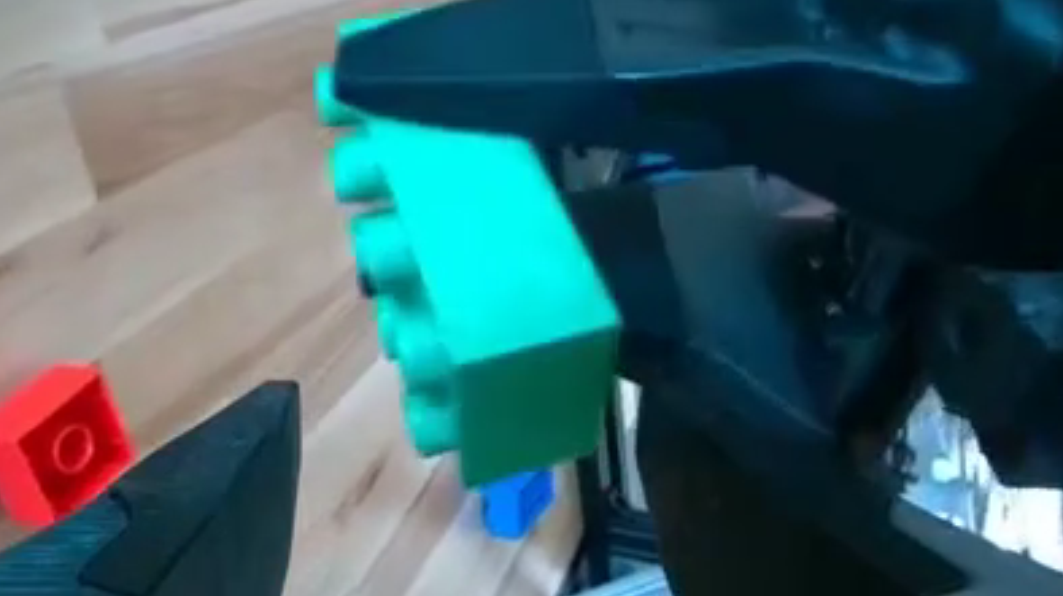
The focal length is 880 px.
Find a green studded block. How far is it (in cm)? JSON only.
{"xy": [497, 322], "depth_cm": 10.4}
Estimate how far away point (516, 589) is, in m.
0.607
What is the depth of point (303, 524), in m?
0.373
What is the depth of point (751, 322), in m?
0.150
